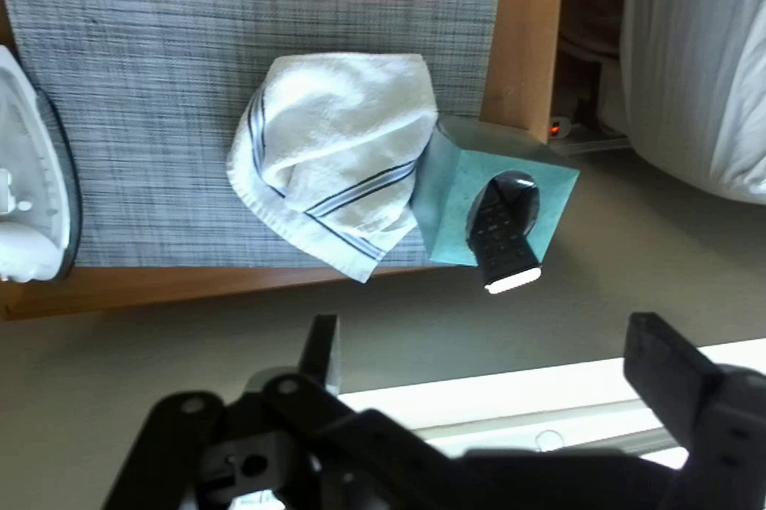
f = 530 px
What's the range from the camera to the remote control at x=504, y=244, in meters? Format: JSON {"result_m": 0.480}
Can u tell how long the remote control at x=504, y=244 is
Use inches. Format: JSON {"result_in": 3.4}
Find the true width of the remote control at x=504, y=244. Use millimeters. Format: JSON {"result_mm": 51}
